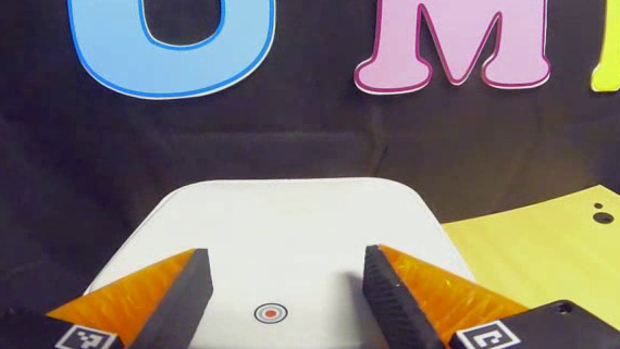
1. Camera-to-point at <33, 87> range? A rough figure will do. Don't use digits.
Four hundred one millimetres.
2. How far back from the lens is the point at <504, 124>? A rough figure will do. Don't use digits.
Five hundred thirty-two millimetres.
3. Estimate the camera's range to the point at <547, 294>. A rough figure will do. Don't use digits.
Four hundred forty-five millimetres.
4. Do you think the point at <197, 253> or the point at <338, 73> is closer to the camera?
The point at <197, 253>.
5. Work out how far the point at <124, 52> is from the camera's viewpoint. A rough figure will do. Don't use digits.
Three hundred eighty-seven millimetres.
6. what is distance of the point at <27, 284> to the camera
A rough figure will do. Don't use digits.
Five hundred seventy-eight millimetres.
